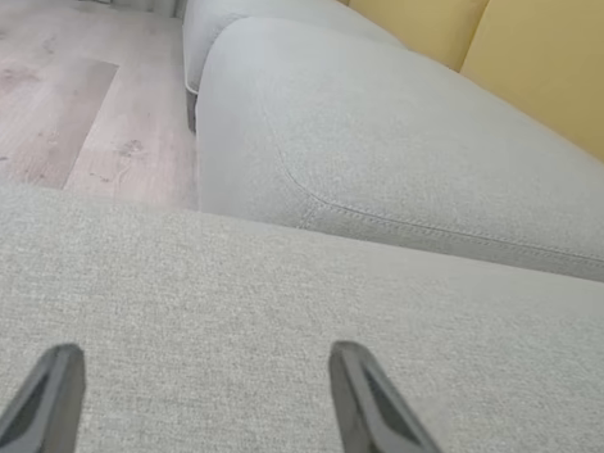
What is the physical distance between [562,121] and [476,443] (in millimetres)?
1102

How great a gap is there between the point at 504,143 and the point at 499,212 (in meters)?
0.23

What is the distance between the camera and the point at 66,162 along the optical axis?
53.14 inches

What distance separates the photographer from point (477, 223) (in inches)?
24.96

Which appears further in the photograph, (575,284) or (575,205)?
(575,205)

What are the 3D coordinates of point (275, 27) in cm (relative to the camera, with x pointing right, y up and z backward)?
(-6.2, 40.7, -136.6)

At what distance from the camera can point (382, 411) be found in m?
0.09

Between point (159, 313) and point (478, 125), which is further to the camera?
point (478, 125)

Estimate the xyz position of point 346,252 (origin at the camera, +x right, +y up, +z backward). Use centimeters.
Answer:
(2.7, -1.7, -39.7)

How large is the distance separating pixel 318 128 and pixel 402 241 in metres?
0.19

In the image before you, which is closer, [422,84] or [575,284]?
[575,284]

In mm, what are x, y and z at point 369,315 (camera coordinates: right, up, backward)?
(33, -44, -314)

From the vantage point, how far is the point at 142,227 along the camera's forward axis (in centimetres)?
34.8

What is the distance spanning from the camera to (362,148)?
69.5 centimetres

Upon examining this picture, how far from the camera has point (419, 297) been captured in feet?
1.15

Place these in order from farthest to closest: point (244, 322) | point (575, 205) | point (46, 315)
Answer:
point (575, 205) > point (244, 322) > point (46, 315)

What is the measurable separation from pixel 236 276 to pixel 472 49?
58.58 inches

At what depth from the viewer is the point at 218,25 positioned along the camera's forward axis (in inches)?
66.13

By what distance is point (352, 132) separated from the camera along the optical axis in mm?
737

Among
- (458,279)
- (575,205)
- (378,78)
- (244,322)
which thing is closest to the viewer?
(244,322)

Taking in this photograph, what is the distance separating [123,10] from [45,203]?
10.625 feet

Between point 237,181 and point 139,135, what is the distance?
3.082ft

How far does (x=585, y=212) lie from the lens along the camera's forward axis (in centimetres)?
71.2
